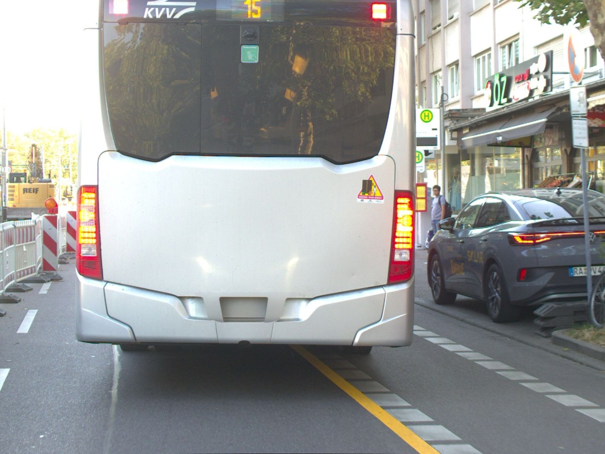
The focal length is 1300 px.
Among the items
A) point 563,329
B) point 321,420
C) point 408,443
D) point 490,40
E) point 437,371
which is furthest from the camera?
point 490,40

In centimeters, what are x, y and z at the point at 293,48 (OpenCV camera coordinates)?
(-6, -126, 919)

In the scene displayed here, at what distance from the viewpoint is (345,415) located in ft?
30.6

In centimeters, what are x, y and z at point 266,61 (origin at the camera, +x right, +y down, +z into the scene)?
(-26, -117, 920)

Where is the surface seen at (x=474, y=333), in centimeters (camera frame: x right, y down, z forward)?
(202, 124, 1521)

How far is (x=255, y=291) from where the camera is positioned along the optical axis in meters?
9.22

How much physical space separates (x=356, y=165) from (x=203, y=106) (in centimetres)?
116

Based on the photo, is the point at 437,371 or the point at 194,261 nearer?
the point at 194,261

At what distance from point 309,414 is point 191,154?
2.04 m

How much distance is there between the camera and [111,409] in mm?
9437

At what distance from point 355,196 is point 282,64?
41.9 inches

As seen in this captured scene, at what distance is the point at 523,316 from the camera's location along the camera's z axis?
50.8 ft

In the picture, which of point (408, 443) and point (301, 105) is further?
point (301, 105)

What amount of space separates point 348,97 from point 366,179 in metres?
0.59

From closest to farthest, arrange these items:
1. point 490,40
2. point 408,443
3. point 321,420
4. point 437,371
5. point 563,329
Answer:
point 408,443, point 321,420, point 437,371, point 563,329, point 490,40

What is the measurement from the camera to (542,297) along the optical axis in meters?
15.0

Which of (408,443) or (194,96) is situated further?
(194,96)

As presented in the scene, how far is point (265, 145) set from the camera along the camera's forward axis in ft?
30.1

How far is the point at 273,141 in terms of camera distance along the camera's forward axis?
921 centimetres

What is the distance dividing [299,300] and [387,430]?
1129 mm

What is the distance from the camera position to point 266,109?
30.1 feet

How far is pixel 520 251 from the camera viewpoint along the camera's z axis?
50.2ft

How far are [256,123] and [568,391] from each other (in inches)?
140
